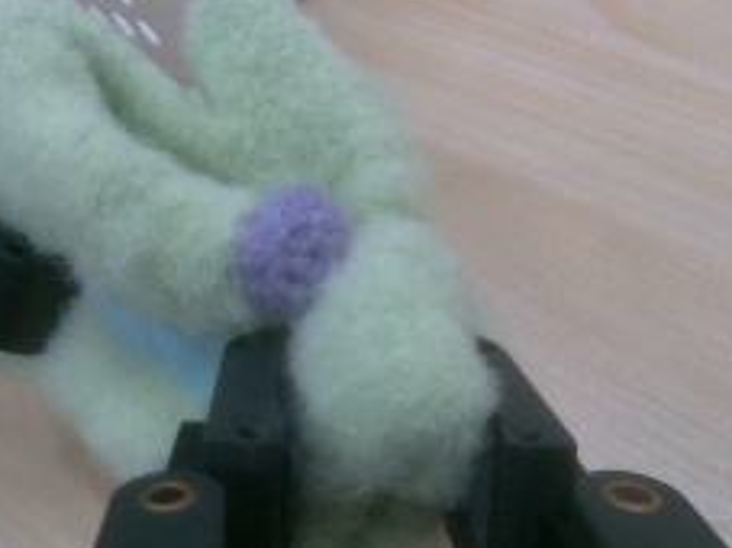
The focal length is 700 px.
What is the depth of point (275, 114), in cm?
11.2
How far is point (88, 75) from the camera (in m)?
0.105
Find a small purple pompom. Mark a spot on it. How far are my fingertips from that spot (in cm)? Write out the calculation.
Where the fingertips would meet: pixel (347, 376), depth ≈ 11.2 cm
Small purple pompom: pixel (295, 230), depth ≈ 9.3 cm
Ahead = object depth - fingertip depth = 9.3 - 11.2 = -1.9 cm
Right of the fingertips ≈ -0.8 cm
Down from the fingertips ≈ -2.0 cm
Straight-line distance = √(ahead² + right² + down²) = √((-1.9)² + (-0.8)² + (-2.0)²) = 2.9 cm
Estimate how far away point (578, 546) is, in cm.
6.6
